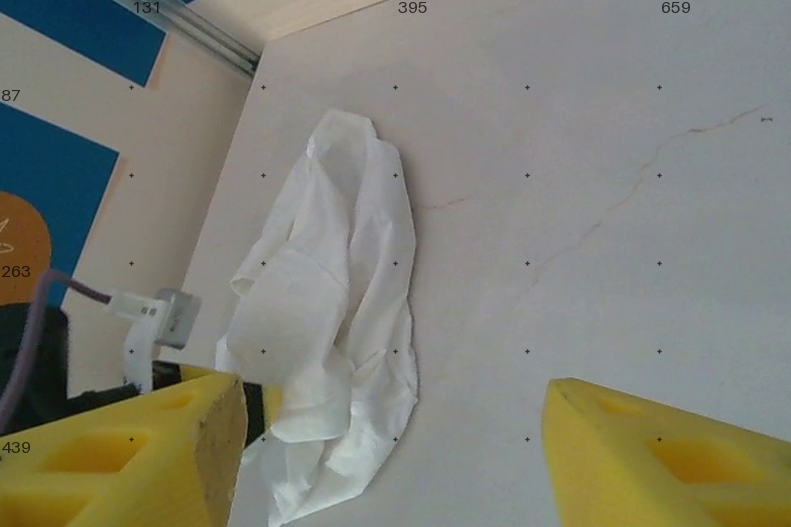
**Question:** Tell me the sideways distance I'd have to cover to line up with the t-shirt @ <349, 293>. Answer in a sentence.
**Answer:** The side-to-side move that centers the gripper on the t-shirt @ <349, 293> is 3.7 centimeters to the left.

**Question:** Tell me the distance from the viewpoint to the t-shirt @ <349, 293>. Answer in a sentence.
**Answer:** The t-shirt @ <349, 293> sits 46.7 centimeters from the camera.

